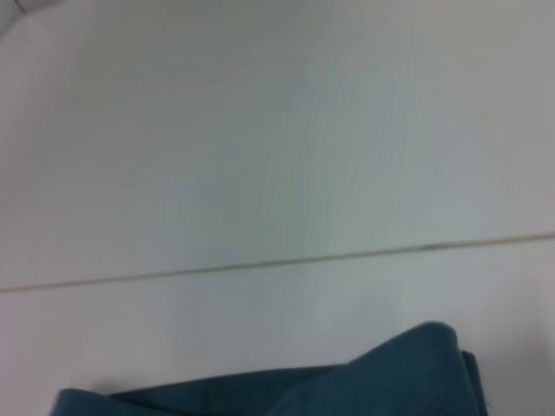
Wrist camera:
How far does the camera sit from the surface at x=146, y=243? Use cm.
42.6 cm
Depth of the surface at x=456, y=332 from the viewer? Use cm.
28.2 cm
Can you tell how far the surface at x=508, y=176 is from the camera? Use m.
0.335 m
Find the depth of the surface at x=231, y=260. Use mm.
378 mm
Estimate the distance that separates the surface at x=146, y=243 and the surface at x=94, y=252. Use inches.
2.0 in
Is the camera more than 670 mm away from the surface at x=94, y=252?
nope
